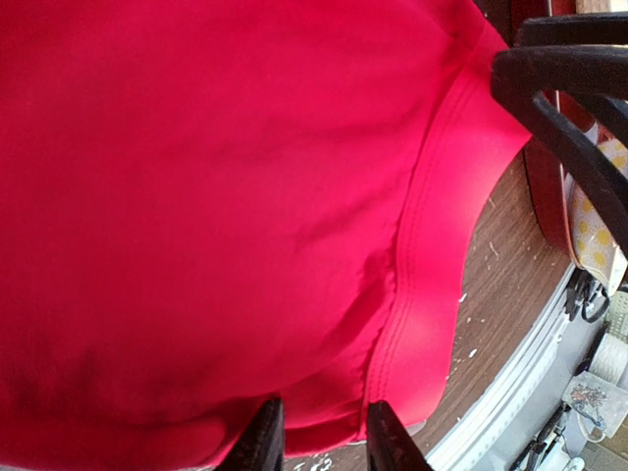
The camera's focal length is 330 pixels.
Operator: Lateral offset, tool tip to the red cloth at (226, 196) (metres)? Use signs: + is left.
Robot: +0.024
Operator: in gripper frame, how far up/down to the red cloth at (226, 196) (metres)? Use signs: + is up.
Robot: +0.066
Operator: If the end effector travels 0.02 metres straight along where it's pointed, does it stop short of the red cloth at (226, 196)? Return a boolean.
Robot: false
